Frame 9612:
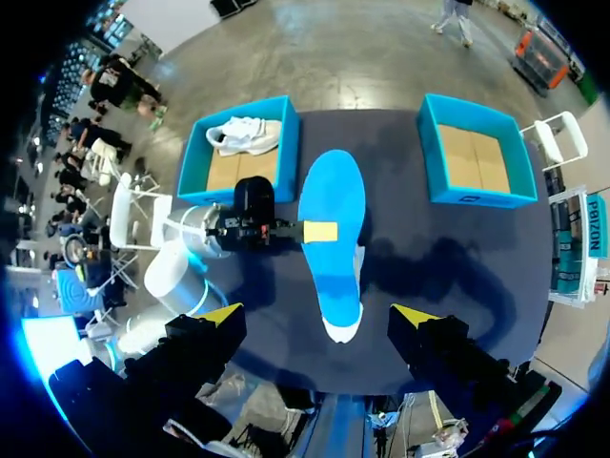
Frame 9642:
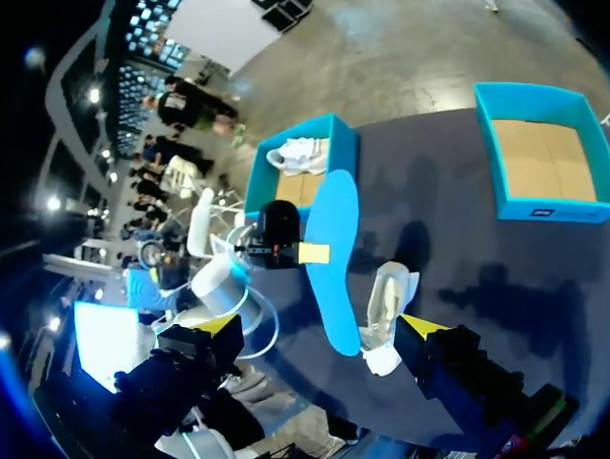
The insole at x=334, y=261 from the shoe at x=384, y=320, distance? Roughly 285 millimetres.
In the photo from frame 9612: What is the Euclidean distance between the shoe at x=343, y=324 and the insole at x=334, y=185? Roughly 205 millimetres.
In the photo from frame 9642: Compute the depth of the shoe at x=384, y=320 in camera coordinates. Roughly 431 millimetres.
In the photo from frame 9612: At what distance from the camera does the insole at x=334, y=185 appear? Roughly 253 millimetres.
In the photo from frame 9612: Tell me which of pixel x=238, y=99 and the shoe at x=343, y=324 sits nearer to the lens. The shoe at x=343, y=324.
